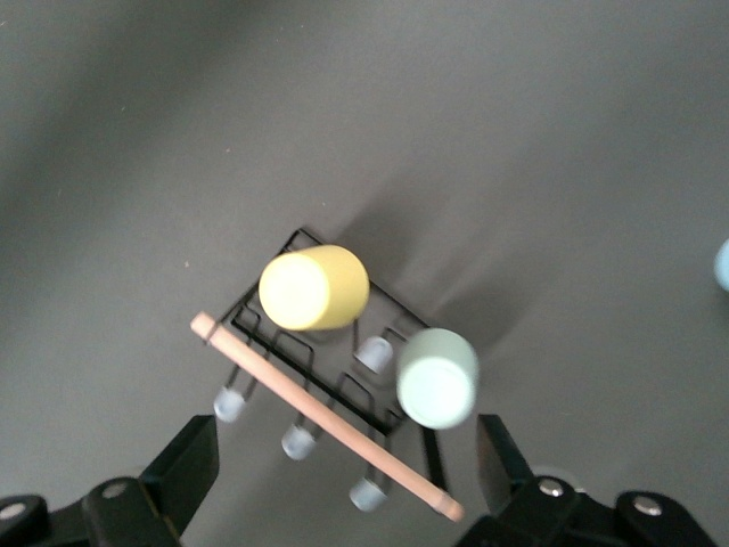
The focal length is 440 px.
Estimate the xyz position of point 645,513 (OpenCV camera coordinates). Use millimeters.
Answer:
(59, 51, 93)

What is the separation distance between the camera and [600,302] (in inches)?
19.20

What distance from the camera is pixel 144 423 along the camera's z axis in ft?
1.70

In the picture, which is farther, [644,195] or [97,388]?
[97,388]

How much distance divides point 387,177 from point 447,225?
8.0 cm

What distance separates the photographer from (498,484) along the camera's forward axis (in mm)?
123

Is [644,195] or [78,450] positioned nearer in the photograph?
[644,195]

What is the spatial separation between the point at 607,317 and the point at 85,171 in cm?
58.5

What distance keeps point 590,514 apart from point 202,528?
0.58 m

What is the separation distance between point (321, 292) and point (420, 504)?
15.18 inches

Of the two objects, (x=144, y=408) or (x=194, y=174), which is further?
(x=144, y=408)

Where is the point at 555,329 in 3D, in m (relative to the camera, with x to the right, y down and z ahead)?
(0.211, 0.062, 0.495)

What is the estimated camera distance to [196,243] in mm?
472

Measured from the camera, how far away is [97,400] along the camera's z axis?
0.51m

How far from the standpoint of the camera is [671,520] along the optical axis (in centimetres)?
9.1

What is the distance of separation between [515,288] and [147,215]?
1.325 ft

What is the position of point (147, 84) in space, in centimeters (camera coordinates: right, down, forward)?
(-22.0, -19.0, 43.7)

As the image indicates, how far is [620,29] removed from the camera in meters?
0.43

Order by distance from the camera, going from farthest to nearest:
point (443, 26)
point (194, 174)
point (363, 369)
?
1. point (363, 369)
2. point (194, 174)
3. point (443, 26)

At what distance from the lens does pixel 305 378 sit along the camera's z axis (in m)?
0.50

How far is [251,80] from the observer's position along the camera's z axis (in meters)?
0.44

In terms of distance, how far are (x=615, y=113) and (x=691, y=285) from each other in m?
0.21

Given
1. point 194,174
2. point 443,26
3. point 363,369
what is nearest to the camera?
point 443,26
